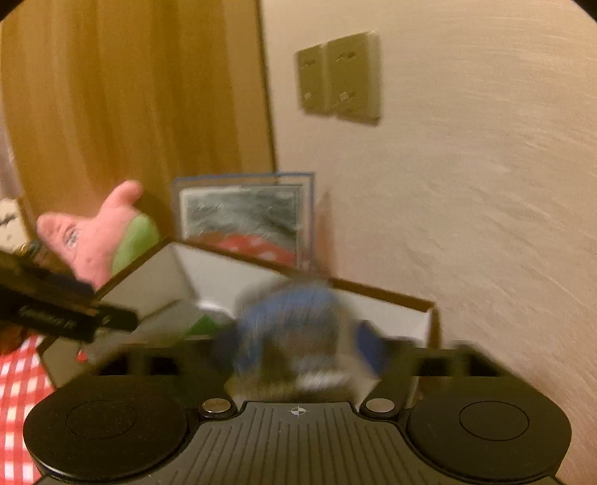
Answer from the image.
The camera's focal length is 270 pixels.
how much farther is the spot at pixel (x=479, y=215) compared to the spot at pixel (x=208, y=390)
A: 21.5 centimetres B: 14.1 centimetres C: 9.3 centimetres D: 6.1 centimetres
C
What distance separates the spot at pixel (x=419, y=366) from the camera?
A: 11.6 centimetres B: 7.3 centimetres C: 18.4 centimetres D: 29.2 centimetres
B
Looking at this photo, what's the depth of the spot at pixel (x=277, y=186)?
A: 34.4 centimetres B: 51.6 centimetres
A
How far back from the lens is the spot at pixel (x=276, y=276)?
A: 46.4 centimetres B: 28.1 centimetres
B
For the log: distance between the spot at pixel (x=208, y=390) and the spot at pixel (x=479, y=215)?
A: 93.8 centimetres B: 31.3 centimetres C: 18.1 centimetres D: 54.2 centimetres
C
